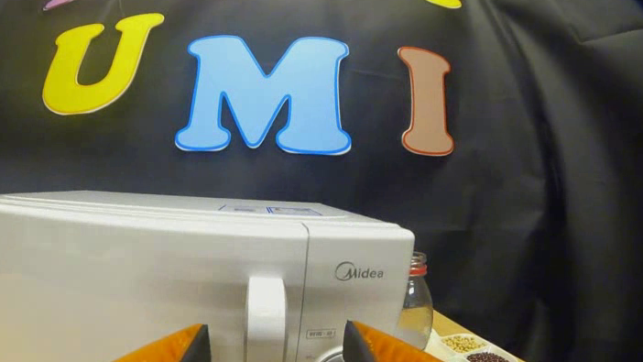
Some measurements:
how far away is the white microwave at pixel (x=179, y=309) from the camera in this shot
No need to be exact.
That's 14 cm.
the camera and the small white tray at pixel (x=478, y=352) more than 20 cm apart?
Yes.
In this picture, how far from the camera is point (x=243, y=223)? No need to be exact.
Approximately 16 cm.
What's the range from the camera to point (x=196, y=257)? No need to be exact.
I'd say 15 cm.
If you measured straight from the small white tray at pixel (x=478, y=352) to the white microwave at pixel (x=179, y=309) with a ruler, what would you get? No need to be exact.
The distance is about 41 cm.
